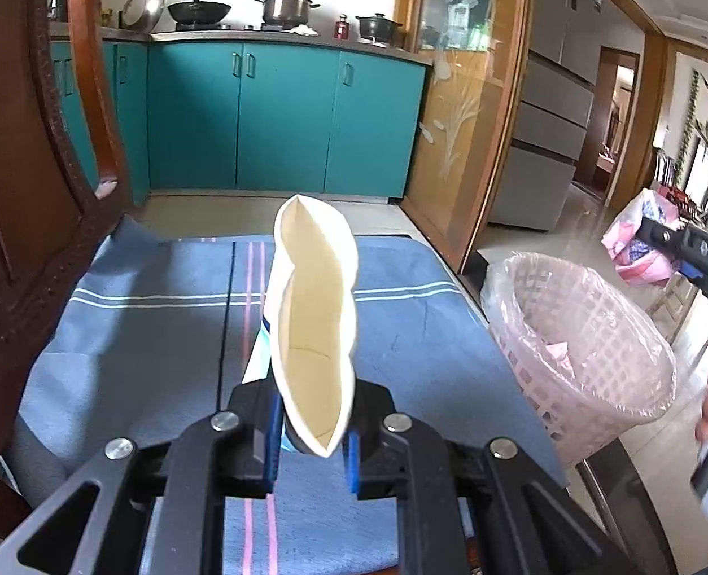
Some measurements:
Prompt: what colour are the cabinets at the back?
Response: they're teal.

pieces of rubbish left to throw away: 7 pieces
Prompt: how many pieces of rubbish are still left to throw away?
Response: there are 7 pieces left to throw away.

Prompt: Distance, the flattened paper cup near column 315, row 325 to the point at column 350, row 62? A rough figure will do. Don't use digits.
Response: One hundred sixty centimetres

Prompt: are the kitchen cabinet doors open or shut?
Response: the cabinet doors are shut.

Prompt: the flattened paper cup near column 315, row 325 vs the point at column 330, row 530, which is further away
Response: The point at column 330, row 530

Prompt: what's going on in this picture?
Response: a gripper is holding a squashed paper cup above a blue cloth, with a lined waste basket to the right, another gripper holding something pink and white near it, and a kitchen in the background.

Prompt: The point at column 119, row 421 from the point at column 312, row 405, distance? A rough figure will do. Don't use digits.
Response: Twenty-two centimetres

